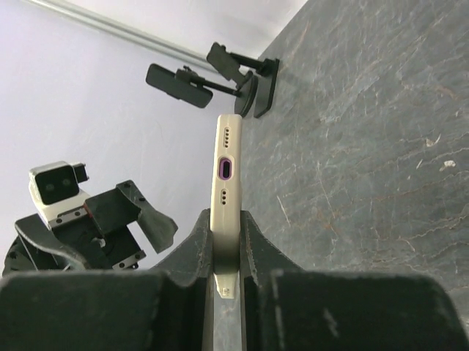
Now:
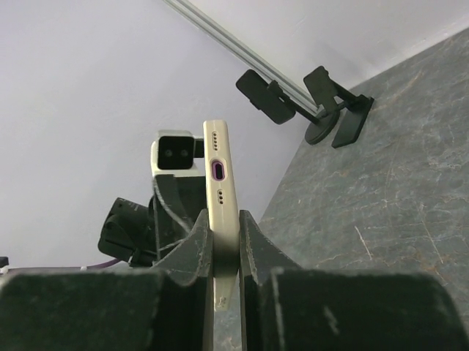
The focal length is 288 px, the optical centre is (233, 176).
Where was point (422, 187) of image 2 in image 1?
[317, 145]
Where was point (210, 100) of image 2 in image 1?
[133, 102]
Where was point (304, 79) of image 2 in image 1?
[207, 58]
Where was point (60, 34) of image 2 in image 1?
out of view
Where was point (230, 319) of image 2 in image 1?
hidden
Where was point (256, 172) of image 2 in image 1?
[202, 158]
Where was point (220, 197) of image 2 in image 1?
moved
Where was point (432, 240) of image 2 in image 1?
[327, 198]
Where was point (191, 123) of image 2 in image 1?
[121, 132]
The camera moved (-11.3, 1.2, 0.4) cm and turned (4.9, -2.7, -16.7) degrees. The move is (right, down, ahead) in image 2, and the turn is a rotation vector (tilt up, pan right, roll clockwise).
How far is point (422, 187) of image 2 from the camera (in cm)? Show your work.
Same point in image 1: (317, 145)
Lens distortion: small
Corrected for the turn = (317, 145) rotated by (-4.9, 2.7, 16.7) degrees = (333, 197)
Shift in x = 333 - 422 = -89 px
Pixels from centre = 333 - 233 = 100 px
Depth = (focal length * move right - pixels from centre * move ahead) / shift = (288 * (-11.3) - 100 * 0.4) / (-89) = (-3254.4 - 40) / (-89) = -3294.4 / (-89) = 37.0 cm
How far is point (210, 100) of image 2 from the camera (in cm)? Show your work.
Same point in image 1: (133, 102)
Lens distortion: small
Corrected for the turn = (133, 102) rotated by (-4.9, 2.7, 16.7) degrees = (171, 106)
Shift in x = 171 - 210 = -39 px
Pixels from centre = 171 - 233 = -62 px
Depth = (focal length * move right - pixels from centre * move ahead) / shift = (288 * (-11.3) - (-62) * 0.4) / (-39) = (-3254.4 - (-24.8)) / (-39) = -3229.6 / (-39) = 82.8 cm
